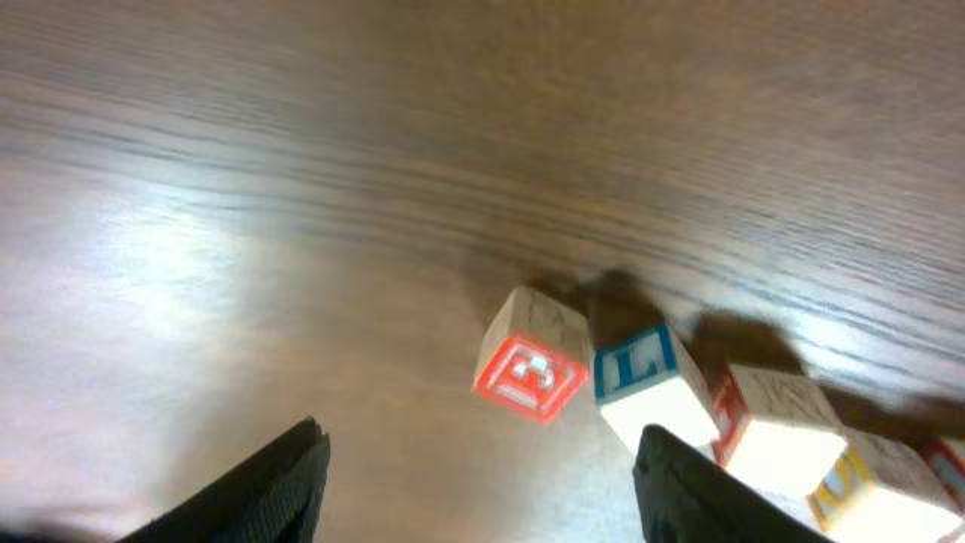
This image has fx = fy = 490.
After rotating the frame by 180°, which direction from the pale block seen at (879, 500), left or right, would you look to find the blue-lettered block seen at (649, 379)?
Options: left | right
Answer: right
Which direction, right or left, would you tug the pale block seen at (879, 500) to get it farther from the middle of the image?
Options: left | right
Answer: right
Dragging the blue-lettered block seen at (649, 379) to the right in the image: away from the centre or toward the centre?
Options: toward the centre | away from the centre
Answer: away from the centre
